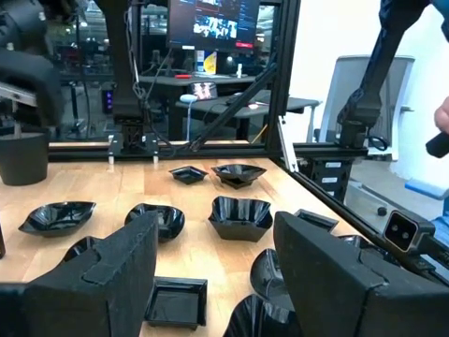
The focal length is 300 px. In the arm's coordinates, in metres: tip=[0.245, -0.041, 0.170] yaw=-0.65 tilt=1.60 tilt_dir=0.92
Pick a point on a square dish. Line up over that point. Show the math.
Square dish: at (173, 301)
Going straight down, the gripper lands: below the image
Gap right in the image ~ -0.021 m
Gap up in the image ~ 0.158 m
Image right, in the arm's axes = (cos(yaw), sin(yaw)) = (cos(-0.65), sin(-0.65)) = (0.796, -0.605)
Image up, in the arm's axes = (-sin(yaw), cos(yaw)) = (0.605, 0.796)
Move = gap right * image right + gap up * image up = -0.021 * (0.796, -0.605) + 0.158 * (0.605, 0.796) = (0.079, 0.138) m
New position = tip + move = (0.245, -0.041) + (0.079, 0.138) = (0.324, 0.097) m
Distance to move = sqrt(0.079**2 + 0.138**2) = 0.159 m
Already lined up (within 0.02 m)? 0.159 >= 0.02, so no
